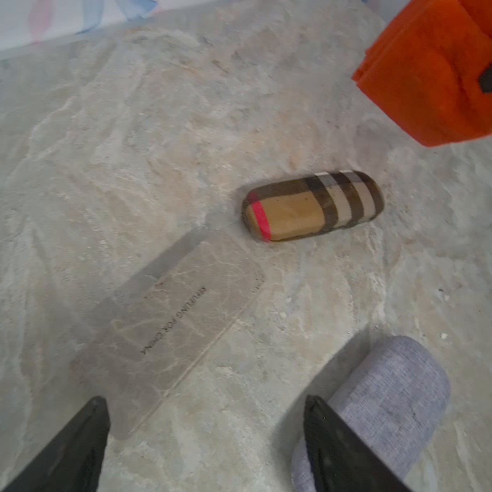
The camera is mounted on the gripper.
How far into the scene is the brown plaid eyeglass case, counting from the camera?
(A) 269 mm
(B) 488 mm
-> (A)
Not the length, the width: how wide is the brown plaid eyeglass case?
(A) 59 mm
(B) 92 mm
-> (A)
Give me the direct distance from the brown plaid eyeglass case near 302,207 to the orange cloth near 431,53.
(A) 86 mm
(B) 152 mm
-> (B)
